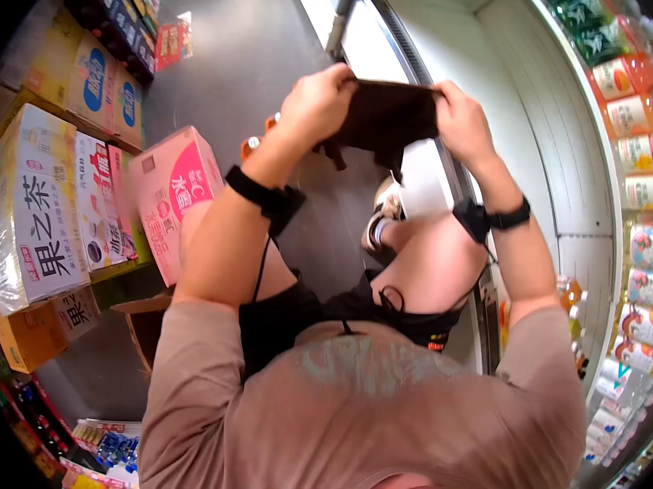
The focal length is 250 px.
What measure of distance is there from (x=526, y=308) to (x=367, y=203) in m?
0.688

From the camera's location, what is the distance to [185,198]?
60.6cm

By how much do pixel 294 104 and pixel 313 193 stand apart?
0.640 meters

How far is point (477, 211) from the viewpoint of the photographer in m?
0.299

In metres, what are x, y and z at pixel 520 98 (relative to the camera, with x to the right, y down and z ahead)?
(0.669, -0.506, 0.562)

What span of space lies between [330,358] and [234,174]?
243mm

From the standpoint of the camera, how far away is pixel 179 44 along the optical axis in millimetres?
714

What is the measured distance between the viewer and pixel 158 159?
576mm

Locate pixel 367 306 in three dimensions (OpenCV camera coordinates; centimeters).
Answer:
(8.3, 12.7, 49.8)

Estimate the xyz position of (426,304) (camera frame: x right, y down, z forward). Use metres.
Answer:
(0.183, 0.113, 0.429)

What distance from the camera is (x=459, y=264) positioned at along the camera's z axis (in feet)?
1.324

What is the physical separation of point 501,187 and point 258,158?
28.8cm

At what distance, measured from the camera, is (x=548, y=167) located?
1.959 feet

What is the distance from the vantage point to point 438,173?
1.748 ft

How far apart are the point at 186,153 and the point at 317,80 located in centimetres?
51.7

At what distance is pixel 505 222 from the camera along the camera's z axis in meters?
0.264

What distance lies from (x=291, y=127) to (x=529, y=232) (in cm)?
32.4

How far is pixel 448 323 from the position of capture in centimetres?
46.2
